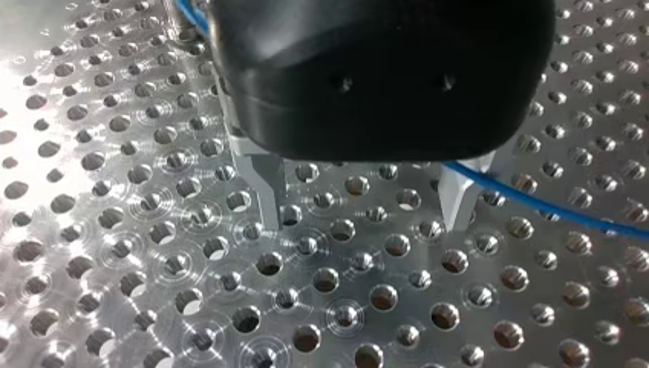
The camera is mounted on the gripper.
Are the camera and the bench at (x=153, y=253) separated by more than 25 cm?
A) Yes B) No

B) No

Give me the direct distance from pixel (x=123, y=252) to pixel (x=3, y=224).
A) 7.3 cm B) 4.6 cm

B) 4.6 cm

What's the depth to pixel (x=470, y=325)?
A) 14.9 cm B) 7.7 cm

A) 14.9 cm

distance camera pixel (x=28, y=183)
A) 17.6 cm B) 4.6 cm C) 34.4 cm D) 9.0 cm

A) 17.6 cm

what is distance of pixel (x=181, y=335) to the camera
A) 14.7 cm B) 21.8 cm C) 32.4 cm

A) 14.7 cm

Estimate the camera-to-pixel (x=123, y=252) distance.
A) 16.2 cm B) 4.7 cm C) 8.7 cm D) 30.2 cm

A) 16.2 cm

